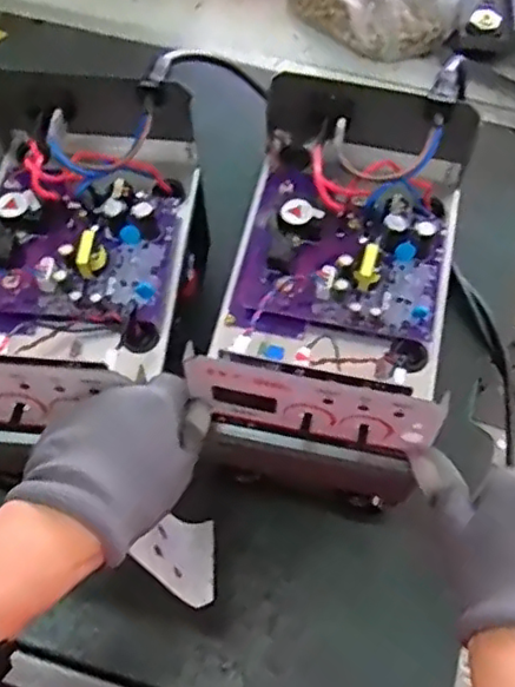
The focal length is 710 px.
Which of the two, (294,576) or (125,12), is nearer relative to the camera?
(294,576)

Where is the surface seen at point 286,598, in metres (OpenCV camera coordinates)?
(0.022, 0.189, 0.529)

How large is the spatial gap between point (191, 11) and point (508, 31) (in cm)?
35.9

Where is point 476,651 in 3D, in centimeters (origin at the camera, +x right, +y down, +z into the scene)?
(11.0, 15.4, 35.3)

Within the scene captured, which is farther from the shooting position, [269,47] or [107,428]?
[269,47]

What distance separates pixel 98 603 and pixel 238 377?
0.238 meters

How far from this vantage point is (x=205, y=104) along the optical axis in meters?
0.733

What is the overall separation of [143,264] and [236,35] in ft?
1.428

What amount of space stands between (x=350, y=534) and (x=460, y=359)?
0.179 metres

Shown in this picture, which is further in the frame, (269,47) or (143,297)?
(269,47)

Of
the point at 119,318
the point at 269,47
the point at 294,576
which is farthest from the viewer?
the point at 269,47

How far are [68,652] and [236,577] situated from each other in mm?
128

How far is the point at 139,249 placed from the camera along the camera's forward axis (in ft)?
1.623

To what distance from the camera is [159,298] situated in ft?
1.581

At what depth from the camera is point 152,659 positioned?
51.4 centimetres

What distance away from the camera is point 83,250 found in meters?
0.476

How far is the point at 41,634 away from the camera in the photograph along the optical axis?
0.516m

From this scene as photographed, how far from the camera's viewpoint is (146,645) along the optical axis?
0.518m

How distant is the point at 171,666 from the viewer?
51.1cm

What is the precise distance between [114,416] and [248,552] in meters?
0.219

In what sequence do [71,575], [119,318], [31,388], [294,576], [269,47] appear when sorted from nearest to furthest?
[71,575], [31,388], [119,318], [294,576], [269,47]

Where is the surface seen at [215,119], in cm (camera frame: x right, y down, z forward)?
(-4.4, -23.3, 74.3)

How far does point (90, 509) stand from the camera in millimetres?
358
